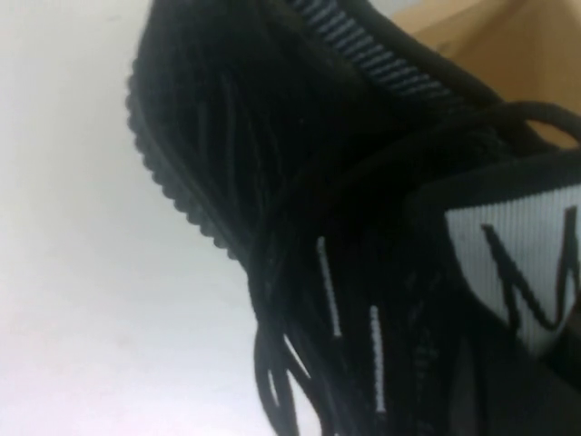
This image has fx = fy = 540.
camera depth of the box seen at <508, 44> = 38.7 cm
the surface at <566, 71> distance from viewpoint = 36.3 cm
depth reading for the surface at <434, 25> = 38.5 cm
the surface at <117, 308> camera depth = 35.9 cm
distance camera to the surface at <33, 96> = 38.7 cm
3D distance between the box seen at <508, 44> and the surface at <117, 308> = 32.3 cm
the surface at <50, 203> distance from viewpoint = 36.8 cm
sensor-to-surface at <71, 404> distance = 33.7 cm
